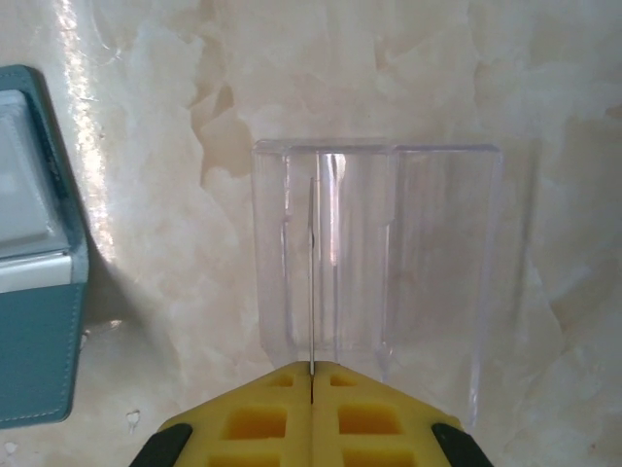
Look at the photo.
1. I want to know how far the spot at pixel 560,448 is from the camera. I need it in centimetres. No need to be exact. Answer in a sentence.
Relative to the camera, the spot at pixel 560,448 sits at a depth of 22 cm.
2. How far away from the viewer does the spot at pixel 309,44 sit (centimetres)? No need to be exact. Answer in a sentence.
From where the picture was taken, the spot at pixel 309,44 is about 16 cm away.
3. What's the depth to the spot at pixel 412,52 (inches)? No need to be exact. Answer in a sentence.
The range from the camera to the spot at pixel 412,52 is 6 in.
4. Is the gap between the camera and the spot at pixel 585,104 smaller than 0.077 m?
no
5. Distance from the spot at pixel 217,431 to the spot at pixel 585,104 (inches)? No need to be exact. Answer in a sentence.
The spot at pixel 585,104 and the spot at pixel 217,431 are 8 in apart.
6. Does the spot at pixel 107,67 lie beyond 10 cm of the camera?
yes
